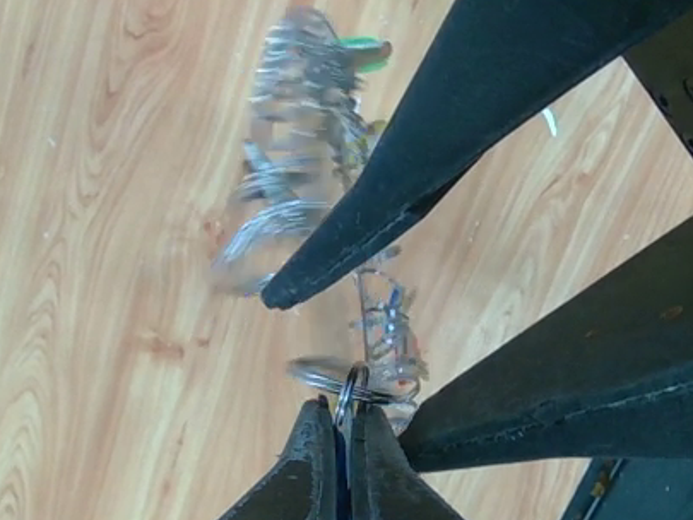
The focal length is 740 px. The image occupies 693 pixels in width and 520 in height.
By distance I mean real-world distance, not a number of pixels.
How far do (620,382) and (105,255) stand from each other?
0.460 m

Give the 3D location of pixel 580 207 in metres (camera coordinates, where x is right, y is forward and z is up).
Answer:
(0.132, 0.420, 0.029)

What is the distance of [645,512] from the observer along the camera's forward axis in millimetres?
422

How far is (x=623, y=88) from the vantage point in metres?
0.407

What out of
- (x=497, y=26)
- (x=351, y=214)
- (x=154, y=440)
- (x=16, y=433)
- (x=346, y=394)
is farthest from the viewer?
(x=16, y=433)

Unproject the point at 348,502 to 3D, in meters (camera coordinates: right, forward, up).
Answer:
(0.000, 0.095, -0.032)

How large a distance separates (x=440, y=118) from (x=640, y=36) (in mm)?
28

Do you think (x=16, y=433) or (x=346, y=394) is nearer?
(x=346, y=394)

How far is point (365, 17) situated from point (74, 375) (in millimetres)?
319

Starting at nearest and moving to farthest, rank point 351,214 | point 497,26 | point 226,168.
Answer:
point 497,26 < point 351,214 < point 226,168

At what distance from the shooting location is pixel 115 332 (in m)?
0.519

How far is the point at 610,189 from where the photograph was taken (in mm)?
414

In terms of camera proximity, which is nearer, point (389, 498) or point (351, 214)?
point (389, 498)

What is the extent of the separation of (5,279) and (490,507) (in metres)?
0.378

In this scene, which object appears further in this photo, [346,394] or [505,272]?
[505,272]

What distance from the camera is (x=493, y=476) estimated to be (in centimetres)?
45.0

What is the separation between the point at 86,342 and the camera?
0.527 meters

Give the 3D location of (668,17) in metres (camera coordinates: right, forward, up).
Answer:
(0.030, 0.070, 0.022)

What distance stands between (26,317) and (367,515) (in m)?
0.511

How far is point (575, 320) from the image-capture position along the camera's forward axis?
0.430 ft

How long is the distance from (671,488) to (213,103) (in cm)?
36.3

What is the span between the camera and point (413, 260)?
45.1cm

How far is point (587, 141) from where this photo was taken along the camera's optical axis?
0.415m
